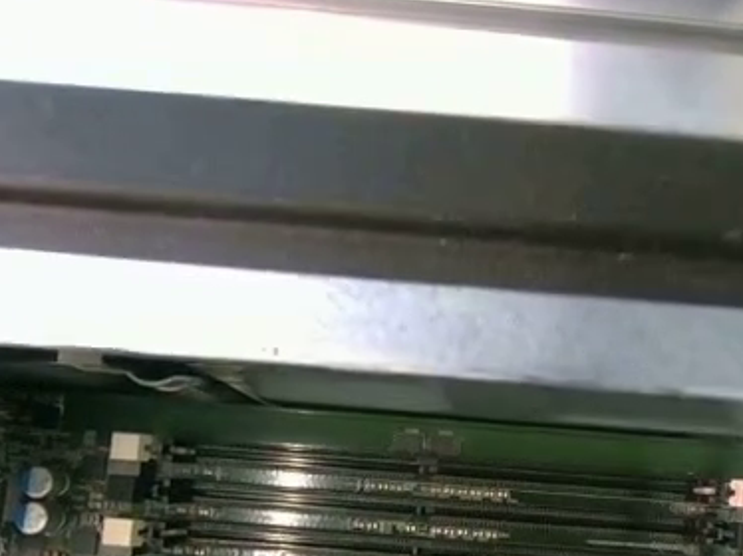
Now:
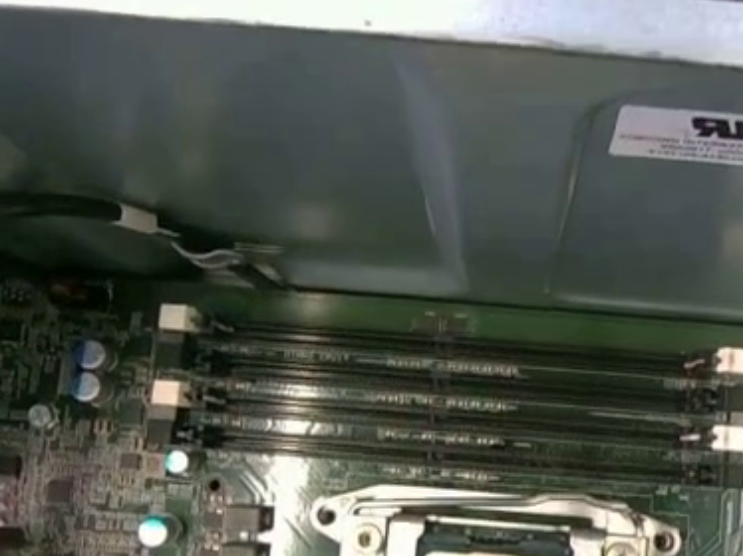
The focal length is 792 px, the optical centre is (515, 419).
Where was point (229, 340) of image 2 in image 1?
[191, 463]
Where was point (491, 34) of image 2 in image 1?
[449, 365]
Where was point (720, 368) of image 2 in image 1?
[733, 501]
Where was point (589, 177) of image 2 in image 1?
hidden
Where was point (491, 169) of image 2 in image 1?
hidden
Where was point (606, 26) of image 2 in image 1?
[609, 351]
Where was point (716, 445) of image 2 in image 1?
out of view
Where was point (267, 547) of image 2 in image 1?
out of view
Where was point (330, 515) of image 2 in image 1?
out of view
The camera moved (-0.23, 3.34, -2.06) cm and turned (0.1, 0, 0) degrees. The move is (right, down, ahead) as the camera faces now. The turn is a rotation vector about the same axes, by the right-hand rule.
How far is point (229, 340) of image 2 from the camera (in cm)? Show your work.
Same point in image 1: (191, 463)
Lens distortion: small
Without the rotation = (191, 463) rotated by (-0.1, 0, 0) degrees = (191, 464)
Disparity in y = 464 − 340 = 124 px
Pixels from centre = 464 − 419 = 45 px
Depth = (focal length × move down − pixels from centre × move ahead) / disparity = (792 × 3.34 − 45 × (-2.06)) / 124 = (2645.28 − (-92.7)) / 124 = 2737.98 / 124 = 22.1 cm
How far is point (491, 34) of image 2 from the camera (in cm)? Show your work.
Same point in image 1: (449, 365)
Lens distortion: small
Without the rotation = (449, 365) rotated by (-0.1, 0, 0) degrees = (449, 366)
Disparity in y = 366 − 34 = 332 px
Pixels from centre = 366 − 419 = -53 px
Depth = (focal length × move down − pixels from centre × move ahead) / disparity = (792 × 3.34 − (-53) × (-2.06)) / 332 = (2645.28 − 109.18) / 332 = 2536.1 / 332 = 7.6 cm
